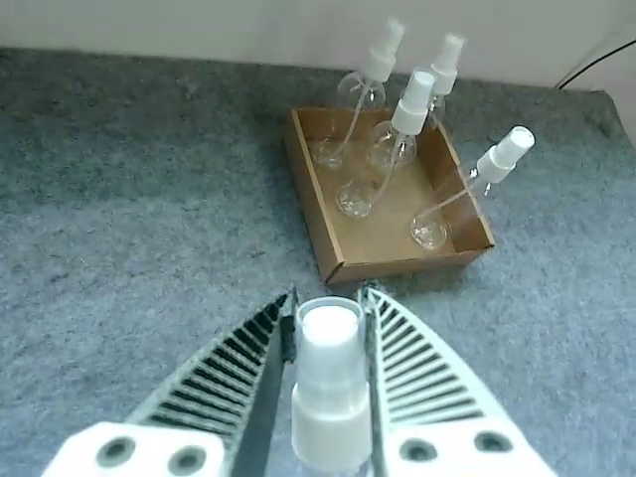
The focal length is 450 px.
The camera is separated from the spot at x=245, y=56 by 46.2 centimetres.
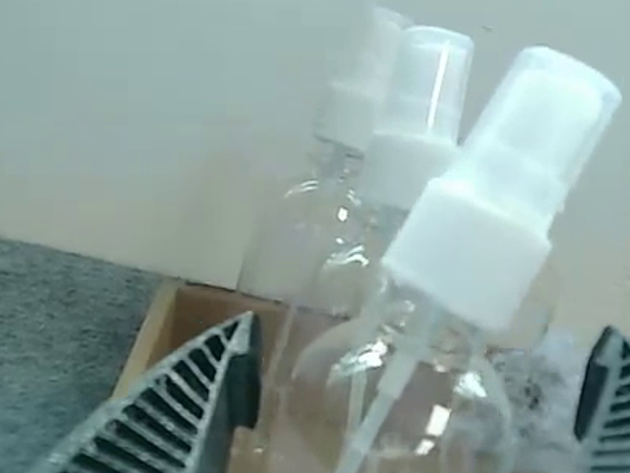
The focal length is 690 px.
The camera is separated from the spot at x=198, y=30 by 32.2 centimetres.
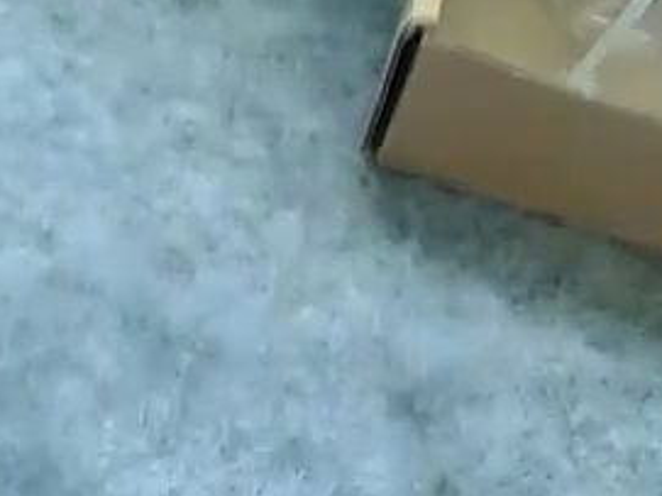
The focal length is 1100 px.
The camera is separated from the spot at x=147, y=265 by 21.7 centimetres.
